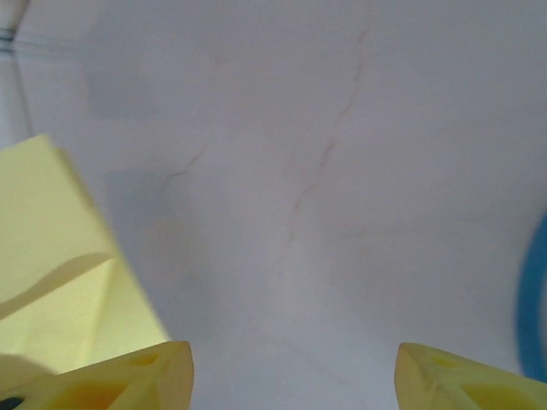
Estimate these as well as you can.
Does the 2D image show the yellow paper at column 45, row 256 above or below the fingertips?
Above
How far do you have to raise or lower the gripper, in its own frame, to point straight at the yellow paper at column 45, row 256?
Down by 2 inches
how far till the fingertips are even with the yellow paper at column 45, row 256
About 5 inches
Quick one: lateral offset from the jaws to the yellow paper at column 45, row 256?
Left by 6 inches
